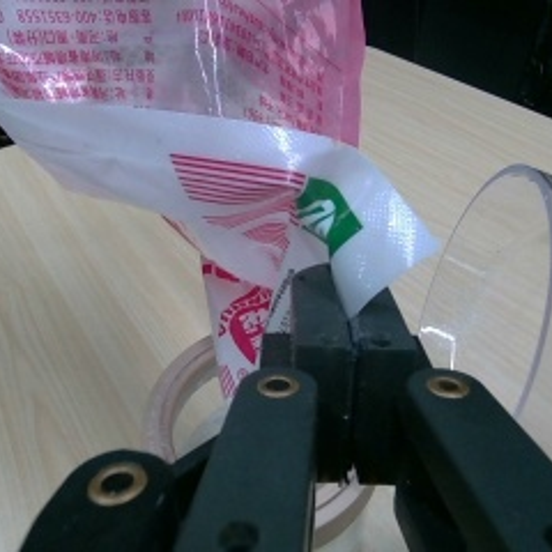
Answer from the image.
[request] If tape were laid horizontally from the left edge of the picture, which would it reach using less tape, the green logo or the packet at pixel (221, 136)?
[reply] The packet.
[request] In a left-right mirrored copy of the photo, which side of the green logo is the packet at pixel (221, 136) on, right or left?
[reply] Right.
